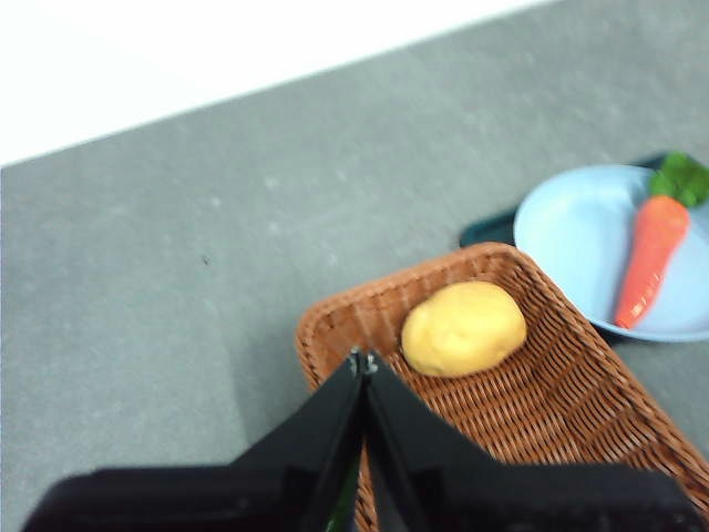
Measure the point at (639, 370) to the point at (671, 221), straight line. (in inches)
5.6in
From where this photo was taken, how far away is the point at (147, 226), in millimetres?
556mm
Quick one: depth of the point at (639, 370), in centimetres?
39.5cm
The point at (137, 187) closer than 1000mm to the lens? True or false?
true
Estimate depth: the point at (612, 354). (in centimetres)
33.6cm
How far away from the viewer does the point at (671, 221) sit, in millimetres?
446mm
